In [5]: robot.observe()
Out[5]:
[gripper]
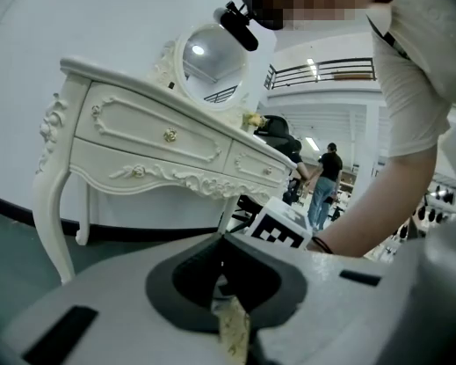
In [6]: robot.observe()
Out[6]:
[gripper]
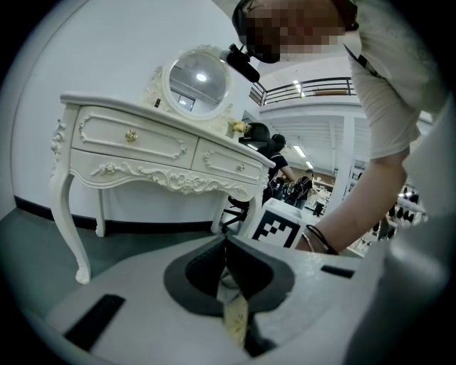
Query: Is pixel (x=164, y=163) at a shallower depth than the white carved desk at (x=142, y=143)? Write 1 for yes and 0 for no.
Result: 0
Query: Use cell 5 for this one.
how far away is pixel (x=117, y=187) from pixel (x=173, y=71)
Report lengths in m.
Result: 0.634 metres.
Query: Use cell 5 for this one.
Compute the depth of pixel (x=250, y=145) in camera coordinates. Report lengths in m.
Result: 0.445 metres.
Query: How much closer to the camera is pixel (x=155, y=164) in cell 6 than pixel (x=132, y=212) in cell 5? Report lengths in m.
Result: 0.380 metres.
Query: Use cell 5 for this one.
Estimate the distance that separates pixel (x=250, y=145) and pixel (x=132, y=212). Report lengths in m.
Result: 0.730 metres.
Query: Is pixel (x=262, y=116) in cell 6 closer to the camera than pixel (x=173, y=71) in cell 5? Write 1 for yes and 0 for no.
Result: 0
